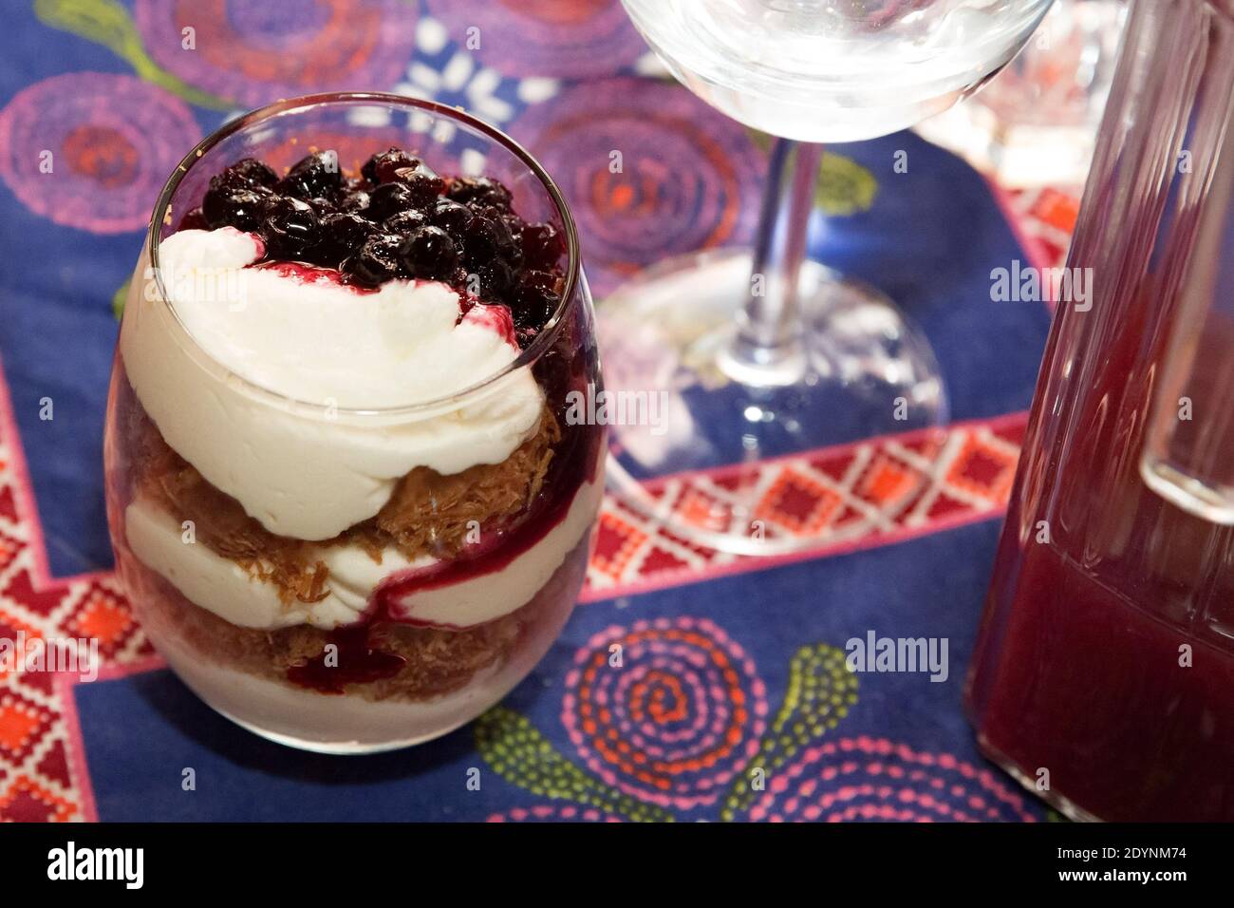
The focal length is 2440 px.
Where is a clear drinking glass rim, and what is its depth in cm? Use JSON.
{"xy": [402, 103], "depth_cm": 40.3}
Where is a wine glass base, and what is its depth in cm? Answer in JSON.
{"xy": [748, 403], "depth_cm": 48.5}
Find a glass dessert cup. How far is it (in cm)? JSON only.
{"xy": [341, 483], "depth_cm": 35.4}
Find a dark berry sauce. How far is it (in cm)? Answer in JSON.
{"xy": [394, 230], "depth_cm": 36.8}
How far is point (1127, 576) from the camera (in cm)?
39.0
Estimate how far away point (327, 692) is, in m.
0.383
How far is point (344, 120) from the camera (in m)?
0.404
